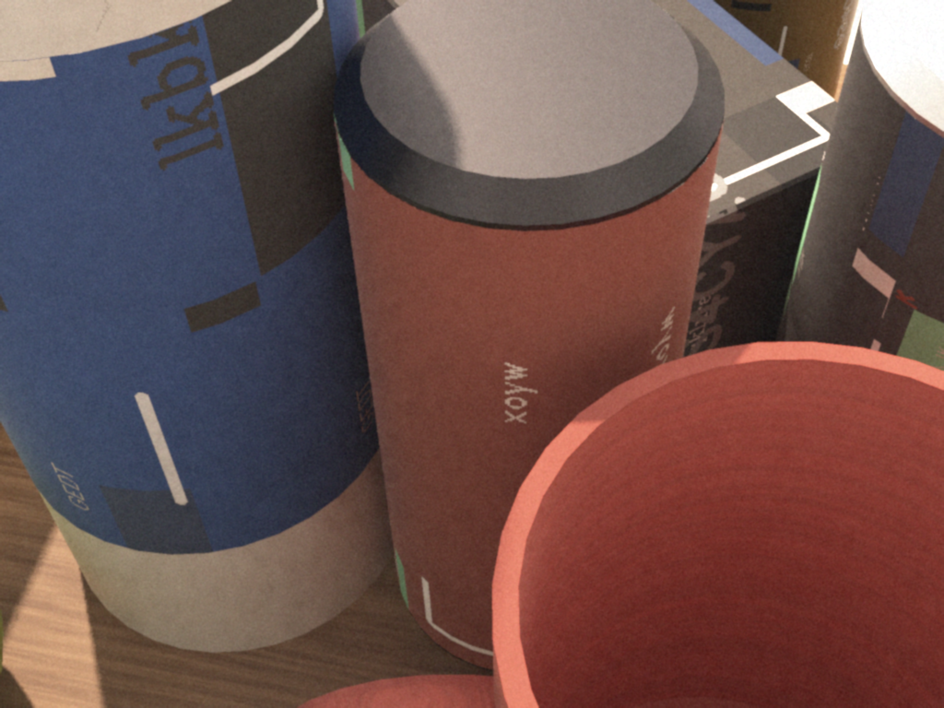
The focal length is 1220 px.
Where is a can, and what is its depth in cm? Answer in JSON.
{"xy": [513, 252], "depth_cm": 15.3}
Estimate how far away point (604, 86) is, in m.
0.16
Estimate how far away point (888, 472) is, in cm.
17.4
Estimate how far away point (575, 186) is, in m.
0.15
